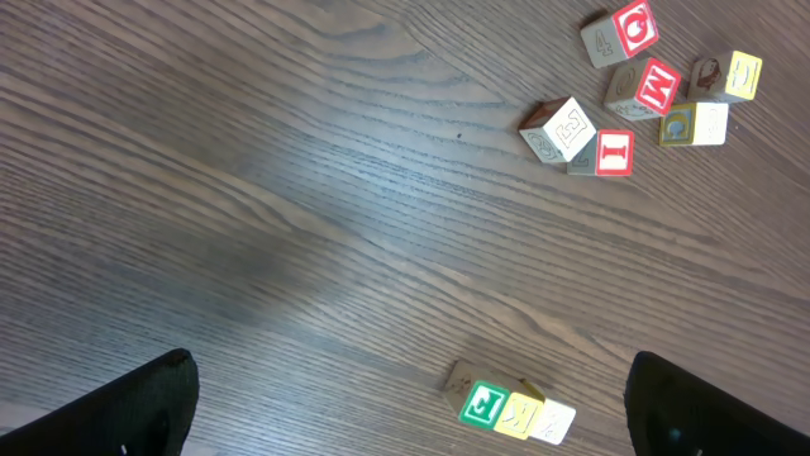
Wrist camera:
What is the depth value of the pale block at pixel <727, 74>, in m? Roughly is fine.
Around 0.29 m.
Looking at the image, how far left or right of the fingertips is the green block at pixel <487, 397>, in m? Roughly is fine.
0.05 m right.
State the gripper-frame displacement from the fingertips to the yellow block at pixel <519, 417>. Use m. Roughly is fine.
0.08 m right, 0.17 m down, 0.13 m forward.
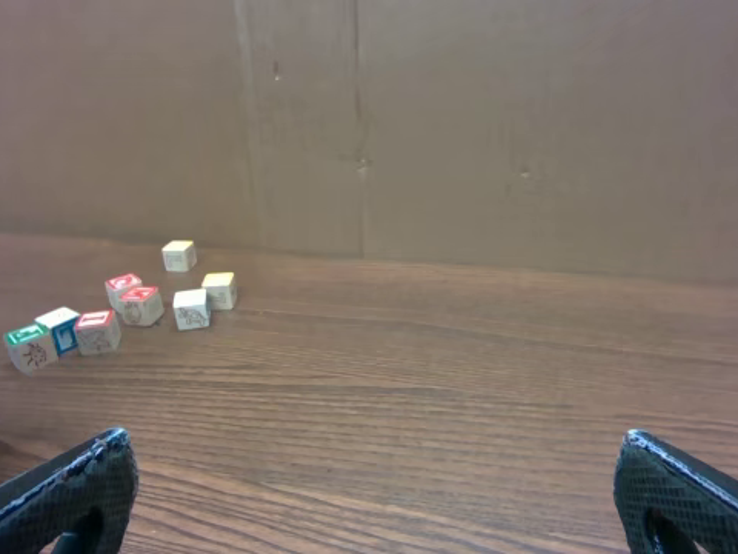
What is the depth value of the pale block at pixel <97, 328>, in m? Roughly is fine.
Around 0.45 m.
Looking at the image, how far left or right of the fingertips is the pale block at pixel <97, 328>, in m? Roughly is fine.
0.25 m left.
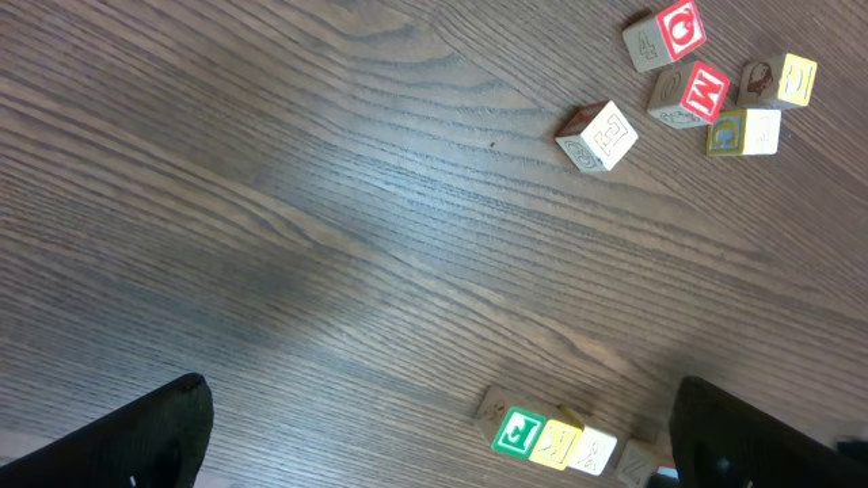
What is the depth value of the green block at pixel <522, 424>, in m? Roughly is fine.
Around 0.27 m.
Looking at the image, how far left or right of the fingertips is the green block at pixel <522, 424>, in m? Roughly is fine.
0.05 m right.
